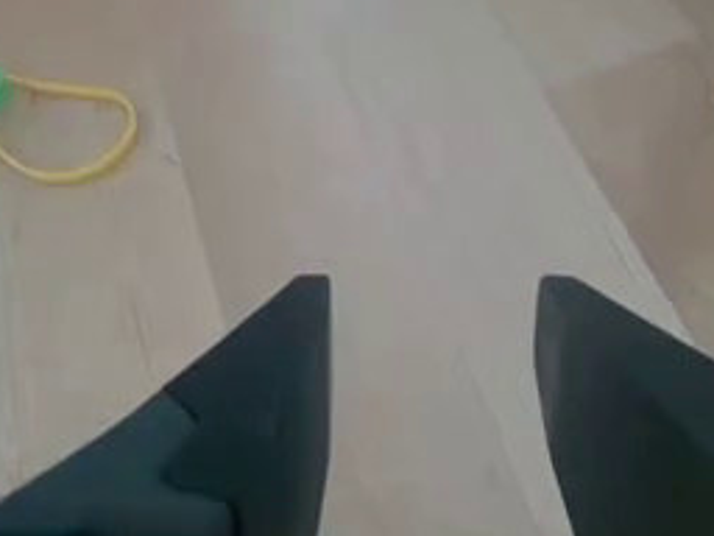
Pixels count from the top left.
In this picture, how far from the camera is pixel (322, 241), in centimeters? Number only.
21

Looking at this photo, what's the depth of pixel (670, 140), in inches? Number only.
9

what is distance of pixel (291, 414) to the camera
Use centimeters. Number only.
7

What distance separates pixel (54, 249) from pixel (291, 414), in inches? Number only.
6

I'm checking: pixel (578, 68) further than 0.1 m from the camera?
Yep.

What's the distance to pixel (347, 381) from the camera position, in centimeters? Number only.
19

